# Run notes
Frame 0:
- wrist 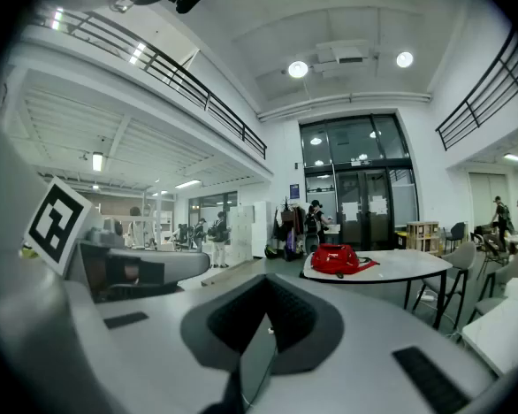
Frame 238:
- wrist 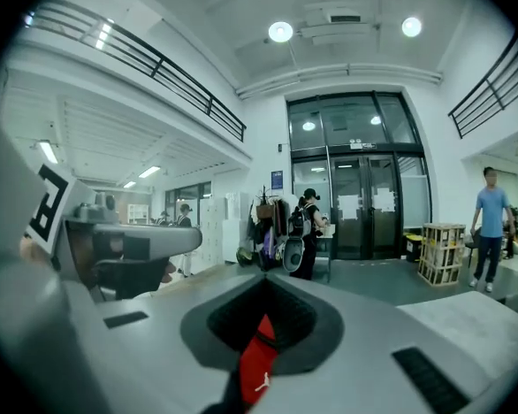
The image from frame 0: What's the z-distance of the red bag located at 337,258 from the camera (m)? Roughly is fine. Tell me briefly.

0.9 meters or so.

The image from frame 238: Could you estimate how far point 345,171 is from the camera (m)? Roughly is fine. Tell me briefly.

Roughly 2.7 meters.

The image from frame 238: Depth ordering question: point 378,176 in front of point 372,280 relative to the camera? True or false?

False.

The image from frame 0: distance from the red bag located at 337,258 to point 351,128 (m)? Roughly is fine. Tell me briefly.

Close to 4.7 meters.

